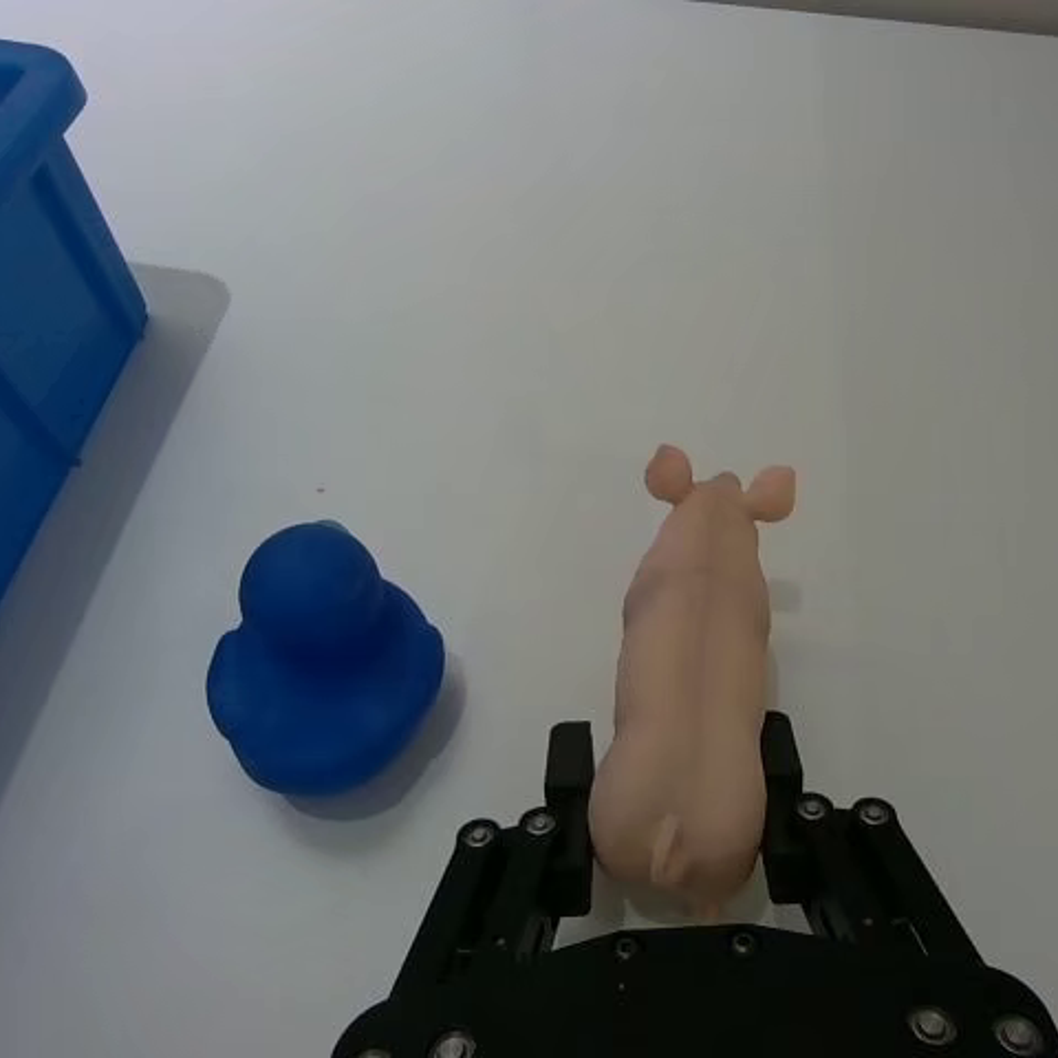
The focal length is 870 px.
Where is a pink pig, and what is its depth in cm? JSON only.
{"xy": [679, 787], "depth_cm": 14.7}
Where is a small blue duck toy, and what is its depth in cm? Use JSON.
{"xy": [327, 677], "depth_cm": 16.8}
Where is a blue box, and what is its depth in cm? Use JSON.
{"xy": [42, 303], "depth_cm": 20.6}
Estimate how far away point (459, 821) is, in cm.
18.1
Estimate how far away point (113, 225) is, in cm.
28.1
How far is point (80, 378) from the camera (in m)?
0.224
